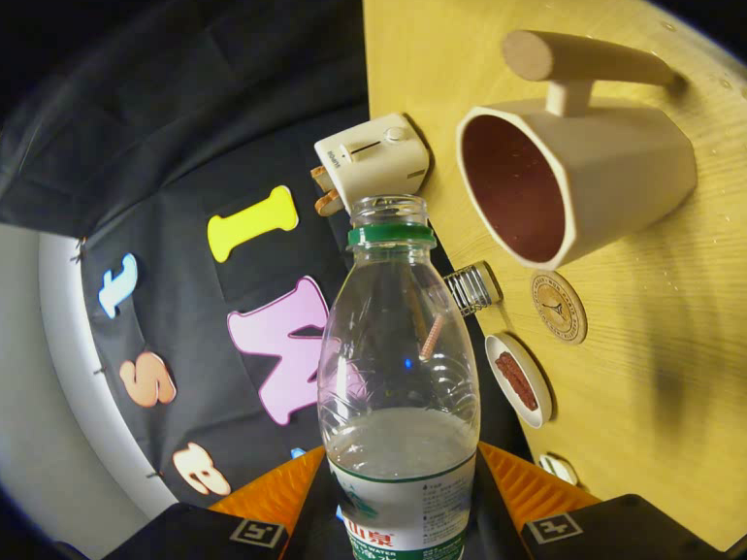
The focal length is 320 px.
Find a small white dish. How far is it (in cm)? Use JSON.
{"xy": [500, 345], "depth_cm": 54.4}
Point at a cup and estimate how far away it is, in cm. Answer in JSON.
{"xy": [577, 170], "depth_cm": 8.1}
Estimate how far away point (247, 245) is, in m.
0.777
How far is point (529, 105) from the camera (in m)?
0.086
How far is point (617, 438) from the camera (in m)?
0.316
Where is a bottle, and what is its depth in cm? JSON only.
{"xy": [396, 371], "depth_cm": 9.8}
